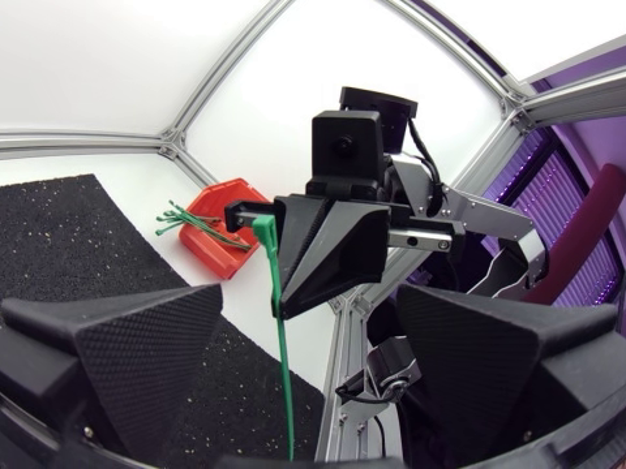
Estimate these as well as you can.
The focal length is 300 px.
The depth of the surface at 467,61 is 0.615m.
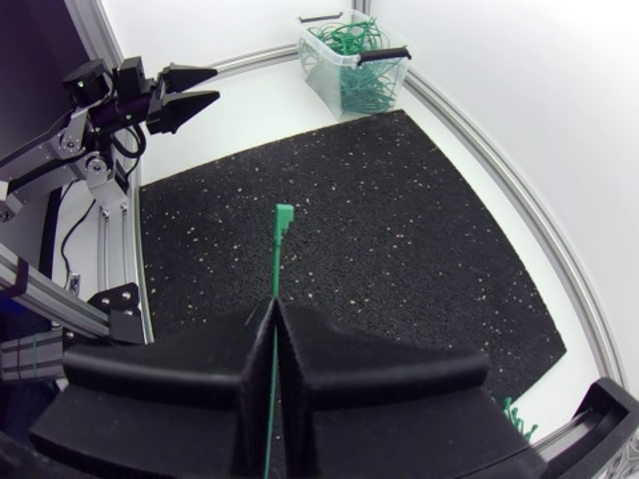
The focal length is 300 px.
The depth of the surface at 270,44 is 0.735m.
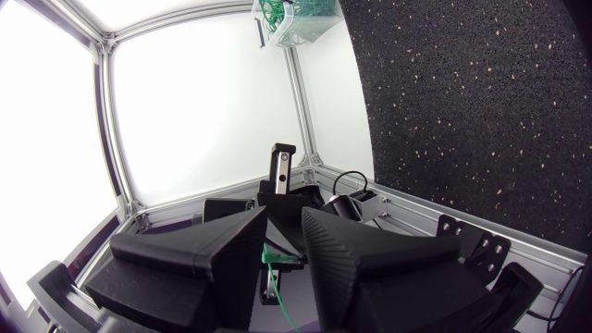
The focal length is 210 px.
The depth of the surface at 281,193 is 0.187m.
